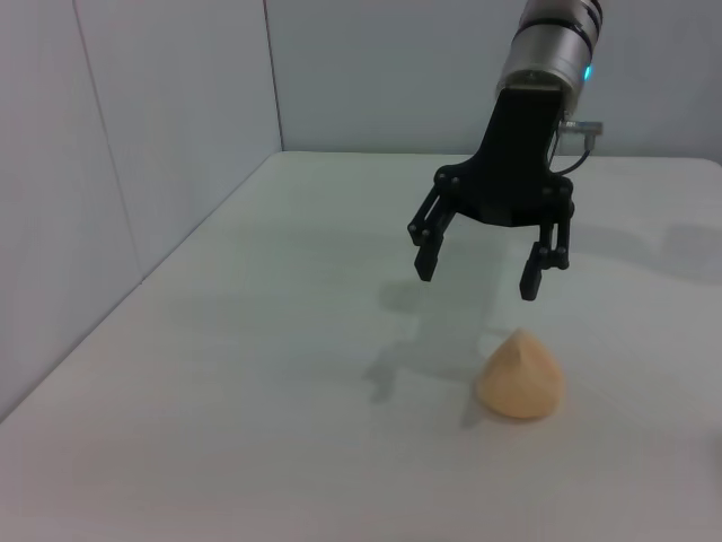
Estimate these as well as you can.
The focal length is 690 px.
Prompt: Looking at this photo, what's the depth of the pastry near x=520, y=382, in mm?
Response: 487

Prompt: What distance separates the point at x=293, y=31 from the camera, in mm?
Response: 943

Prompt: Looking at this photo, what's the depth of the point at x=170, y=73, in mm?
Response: 699

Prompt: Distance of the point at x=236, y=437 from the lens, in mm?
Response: 483

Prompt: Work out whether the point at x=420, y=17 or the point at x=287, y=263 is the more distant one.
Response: point at x=420, y=17

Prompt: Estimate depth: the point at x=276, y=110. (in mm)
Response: 988

